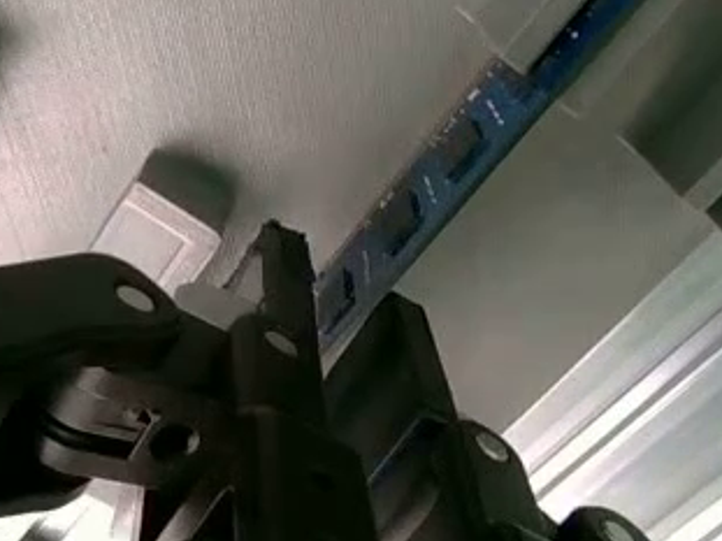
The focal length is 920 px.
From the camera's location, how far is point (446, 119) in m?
0.159

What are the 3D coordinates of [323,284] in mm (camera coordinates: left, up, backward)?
(7, -3, -166)

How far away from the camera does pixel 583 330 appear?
0.593 ft

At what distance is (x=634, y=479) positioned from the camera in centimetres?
20.2

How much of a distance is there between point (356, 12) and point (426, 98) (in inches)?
0.72

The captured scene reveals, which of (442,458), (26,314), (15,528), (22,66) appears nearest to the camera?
(26,314)

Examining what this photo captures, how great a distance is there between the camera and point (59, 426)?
10.3 centimetres

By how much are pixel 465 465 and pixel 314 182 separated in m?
0.063

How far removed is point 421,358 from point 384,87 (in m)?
0.046

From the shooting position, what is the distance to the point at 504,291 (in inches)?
6.92

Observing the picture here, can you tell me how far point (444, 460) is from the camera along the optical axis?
12.3 cm

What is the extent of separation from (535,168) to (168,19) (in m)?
0.067

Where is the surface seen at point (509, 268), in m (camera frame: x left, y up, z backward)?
(-0.027, 0.000, -0.174)

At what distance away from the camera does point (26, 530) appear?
0.202 meters

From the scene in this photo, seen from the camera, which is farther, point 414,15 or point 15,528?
point 15,528

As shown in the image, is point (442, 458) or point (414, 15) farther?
point (414, 15)

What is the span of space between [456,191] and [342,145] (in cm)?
2.9

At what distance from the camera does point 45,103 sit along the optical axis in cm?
15.4

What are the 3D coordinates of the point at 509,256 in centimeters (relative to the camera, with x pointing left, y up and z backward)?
(-2.7, 0.2, -17.3)

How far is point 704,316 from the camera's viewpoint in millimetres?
186

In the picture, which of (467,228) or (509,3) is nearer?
(509,3)

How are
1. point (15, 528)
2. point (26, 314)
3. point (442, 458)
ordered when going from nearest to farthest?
1. point (26, 314)
2. point (442, 458)
3. point (15, 528)

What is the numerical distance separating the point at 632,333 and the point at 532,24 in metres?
0.077
